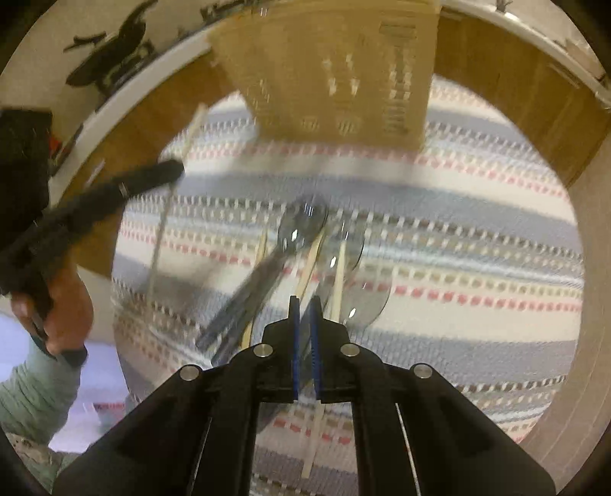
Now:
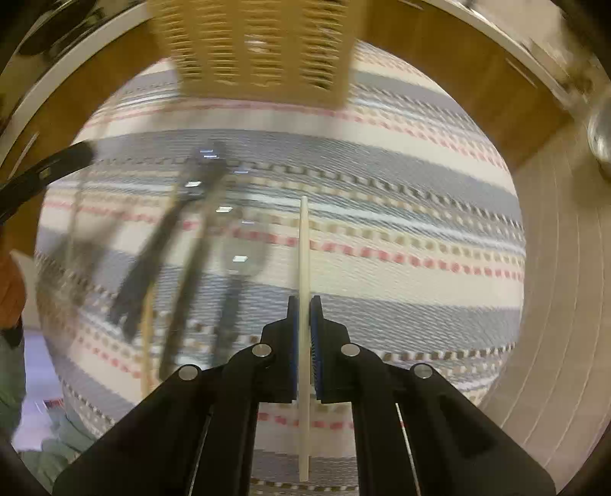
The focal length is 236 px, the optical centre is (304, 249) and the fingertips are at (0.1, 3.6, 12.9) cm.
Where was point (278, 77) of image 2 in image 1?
[355, 123]
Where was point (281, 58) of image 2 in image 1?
[356, 104]
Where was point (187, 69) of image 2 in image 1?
[262, 114]
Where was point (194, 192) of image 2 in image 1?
[297, 242]
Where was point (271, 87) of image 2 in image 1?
[349, 132]
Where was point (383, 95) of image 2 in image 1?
[458, 134]
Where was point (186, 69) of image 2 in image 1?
[261, 114]
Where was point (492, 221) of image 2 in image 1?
[556, 256]
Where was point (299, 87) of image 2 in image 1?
[376, 132]
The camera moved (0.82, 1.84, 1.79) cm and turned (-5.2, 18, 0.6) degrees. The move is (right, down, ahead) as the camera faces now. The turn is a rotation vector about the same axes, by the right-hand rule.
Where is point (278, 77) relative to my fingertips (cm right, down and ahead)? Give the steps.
Same point in image 1: (355, 123)
Lens distortion: too large to triangulate
Depth by eye ≈ 16.5 cm
Right of the camera ≈ -2.2 cm
Down from the camera ≈ -15.0 cm
From the fingertips = (right, down, depth) - fingertips = (-2.2, -15.0, 16.5) - (0.1, 3.6, 12.9) = (-2.3, -18.6, 3.6) cm
Between the fingers? no
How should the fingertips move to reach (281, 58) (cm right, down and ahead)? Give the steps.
Same point in image 1: (356, 104)
Lens distortion: too large to triangulate
Depth by eye ≈ 14.5 cm
Right of the camera ≈ -1.9 cm
Down from the camera ≈ -15.5 cm
From the fingertips = (right, down, depth) - fingertips = (-1.9, -15.5, 14.5) - (0.1, 3.6, 12.9) = (-2.0, -19.1, 1.6) cm
Between the fingers? no
